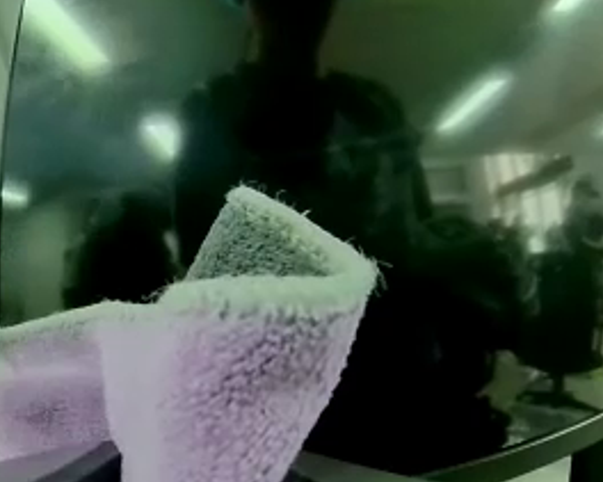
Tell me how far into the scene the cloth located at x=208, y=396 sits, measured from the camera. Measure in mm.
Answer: It's 52 millimeters away.
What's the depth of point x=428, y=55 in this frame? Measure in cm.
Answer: Maybe 15.9 centimeters.
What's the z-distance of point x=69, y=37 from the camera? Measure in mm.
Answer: Looks like 115 millimeters.
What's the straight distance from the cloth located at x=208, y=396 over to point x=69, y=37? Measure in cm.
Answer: The distance is about 15.4 centimeters.
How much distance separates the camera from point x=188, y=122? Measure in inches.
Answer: 4.8 inches, roughly.
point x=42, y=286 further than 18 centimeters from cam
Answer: nope
